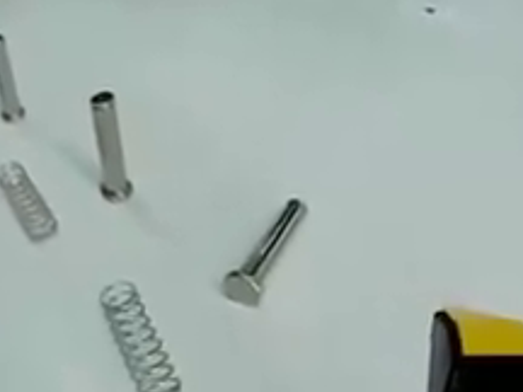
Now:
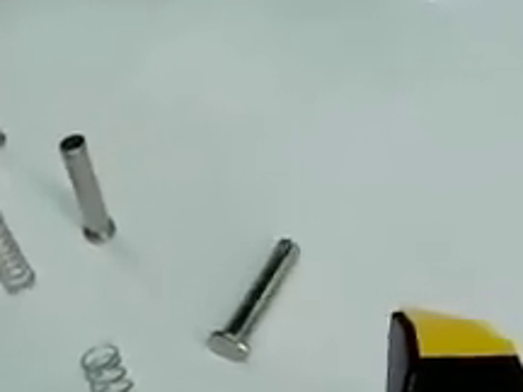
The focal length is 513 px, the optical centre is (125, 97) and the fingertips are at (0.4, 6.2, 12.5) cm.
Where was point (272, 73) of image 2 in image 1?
[280, 66]
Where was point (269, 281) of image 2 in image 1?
[280, 233]
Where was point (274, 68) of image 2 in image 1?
[282, 63]
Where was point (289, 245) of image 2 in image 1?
[297, 205]
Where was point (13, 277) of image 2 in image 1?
[36, 226]
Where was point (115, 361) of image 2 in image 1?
[133, 299]
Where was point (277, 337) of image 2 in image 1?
[286, 284]
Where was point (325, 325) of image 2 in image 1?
[332, 276]
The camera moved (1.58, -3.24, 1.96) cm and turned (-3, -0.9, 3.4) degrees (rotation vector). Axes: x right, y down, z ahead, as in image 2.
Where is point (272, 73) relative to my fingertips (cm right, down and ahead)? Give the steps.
In image 1: (280, 66)
Lens distortion: small
Without the rotation = (280, 66) rotated by (3, 0.9, -3.4) degrees = (287, 29)
Shift in y = 29 - 73 = -44 px
Pixels from centre = 29 - 97 = -68 px
Depth = (focal length * move down - pixels from centre * move ahead) / shift = (513 * (-3.24) - (-68) * 1.96) / (-44) = (-1662.12 - (-133.28)) / (-44) = -1528.84 / (-44) = 34.7 cm
Right of the camera ~ 10.2 cm
Down from the camera ~ -1.6 cm
Offset = (right, down, depth) - fingertips = (10.2, -1.6, 34.7) - (0.4, 6.2, 12.5) = (9.8, -7.8, 22.2) cm
Between the fingers? no
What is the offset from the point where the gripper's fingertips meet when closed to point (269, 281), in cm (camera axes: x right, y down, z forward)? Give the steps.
In image 1: (280, 233)
Lens distortion: too large to triangulate
Depth ~ 20.3 cm
Right of the camera ~ 6.2 cm
Down from the camera ~ 7.9 cm
Offset = (right, down, depth) - fingertips = (6.2, 7.9, 20.3) - (0.4, 6.2, 12.5) = (5.8, 1.7, 7.8) cm
Between the fingers? no
